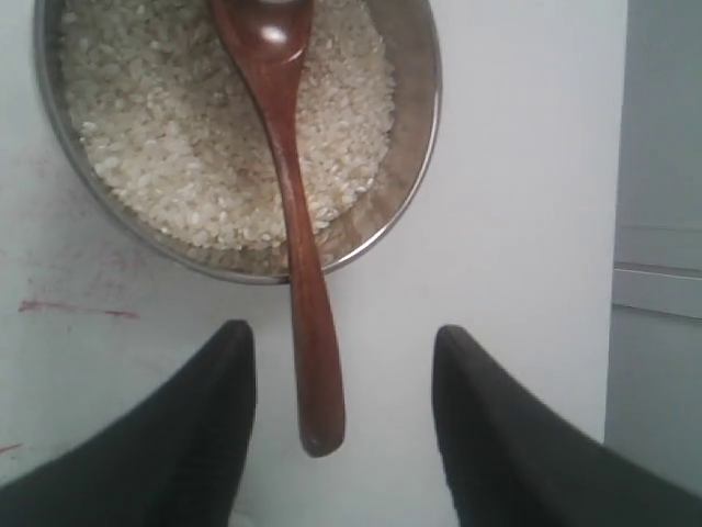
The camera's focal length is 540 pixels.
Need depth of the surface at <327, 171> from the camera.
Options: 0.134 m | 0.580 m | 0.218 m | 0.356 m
0.218 m

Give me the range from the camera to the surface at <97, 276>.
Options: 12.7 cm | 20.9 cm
20.9 cm

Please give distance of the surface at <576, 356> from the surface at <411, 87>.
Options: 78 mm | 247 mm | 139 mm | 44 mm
247 mm

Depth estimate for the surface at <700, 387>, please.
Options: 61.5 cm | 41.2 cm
61.5 cm

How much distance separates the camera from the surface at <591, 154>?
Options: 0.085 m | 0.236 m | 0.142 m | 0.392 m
0.392 m

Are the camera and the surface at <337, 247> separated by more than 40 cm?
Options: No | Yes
No

